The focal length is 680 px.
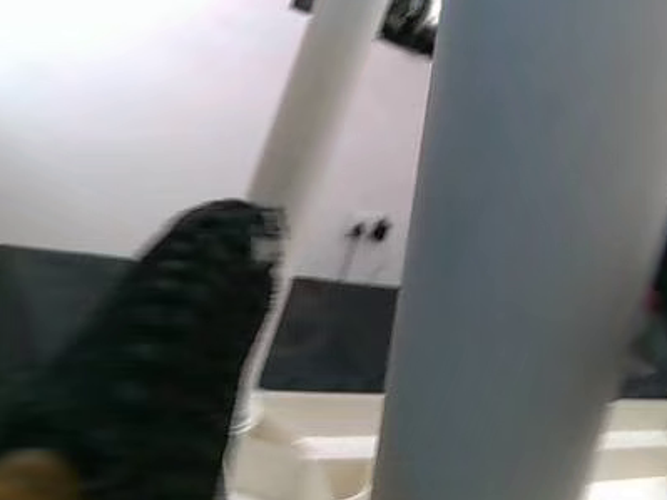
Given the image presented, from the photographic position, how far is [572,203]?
0.069 metres

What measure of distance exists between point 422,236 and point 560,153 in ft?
0.079

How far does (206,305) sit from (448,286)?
0.094ft

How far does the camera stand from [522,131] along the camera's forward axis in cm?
6.9

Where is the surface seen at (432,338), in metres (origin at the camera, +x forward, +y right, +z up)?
(0.083, 0.012, -0.011)

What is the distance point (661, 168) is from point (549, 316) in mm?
20

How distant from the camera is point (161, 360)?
0.072 m

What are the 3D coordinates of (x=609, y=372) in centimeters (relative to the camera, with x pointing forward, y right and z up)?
(7.6, 3.2, -1.4)

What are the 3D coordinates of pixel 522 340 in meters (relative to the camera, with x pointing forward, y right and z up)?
(0.076, 0.021, -0.010)

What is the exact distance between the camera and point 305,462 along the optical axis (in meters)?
0.336

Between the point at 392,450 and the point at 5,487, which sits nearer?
the point at 5,487

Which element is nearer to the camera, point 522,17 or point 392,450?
point 522,17

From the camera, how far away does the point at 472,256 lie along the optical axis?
7.8 cm

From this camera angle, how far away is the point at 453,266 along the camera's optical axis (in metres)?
0.080

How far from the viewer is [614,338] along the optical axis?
7.4 cm

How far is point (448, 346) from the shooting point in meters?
0.081

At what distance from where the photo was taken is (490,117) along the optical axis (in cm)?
7.0

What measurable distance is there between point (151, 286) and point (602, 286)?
5.0cm

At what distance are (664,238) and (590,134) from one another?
0.060 ft
